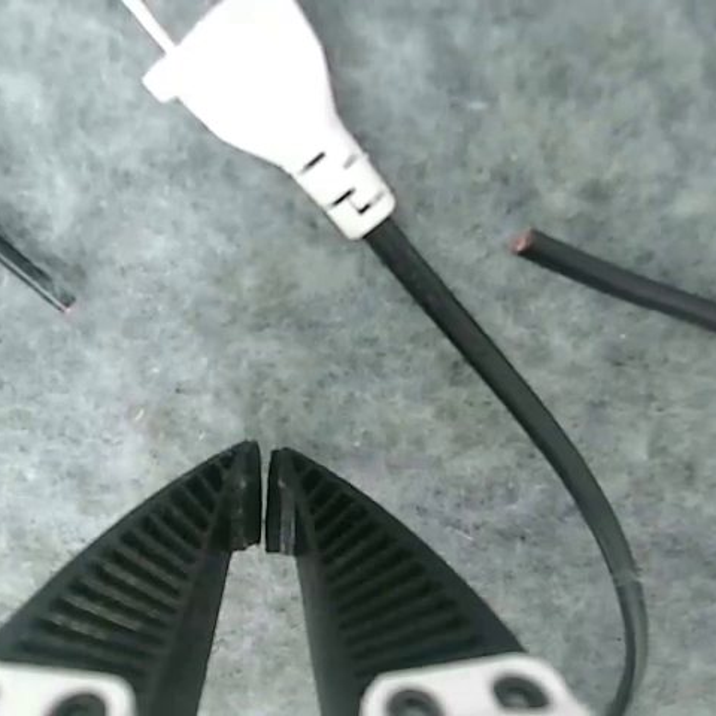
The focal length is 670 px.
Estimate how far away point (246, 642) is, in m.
0.140
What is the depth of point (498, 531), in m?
0.130
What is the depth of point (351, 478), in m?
0.127
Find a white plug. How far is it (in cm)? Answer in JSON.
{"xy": [248, 70], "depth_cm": 9.1}
